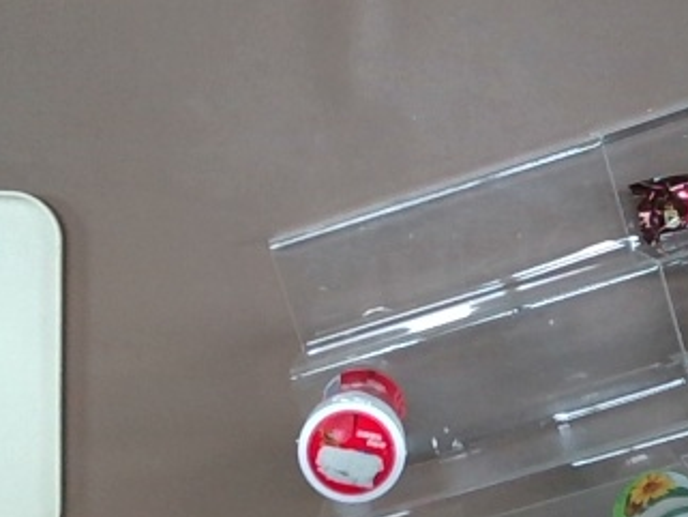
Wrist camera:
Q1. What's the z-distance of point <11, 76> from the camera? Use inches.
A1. 23.2 inches

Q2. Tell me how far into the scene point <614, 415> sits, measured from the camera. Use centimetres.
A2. 55.5 centimetres

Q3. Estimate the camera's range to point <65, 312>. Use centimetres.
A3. 59.7 centimetres

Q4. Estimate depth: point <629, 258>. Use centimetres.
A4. 54.5 centimetres

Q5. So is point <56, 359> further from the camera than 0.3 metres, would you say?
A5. yes

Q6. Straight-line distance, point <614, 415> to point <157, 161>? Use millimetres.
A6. 349 millimetres

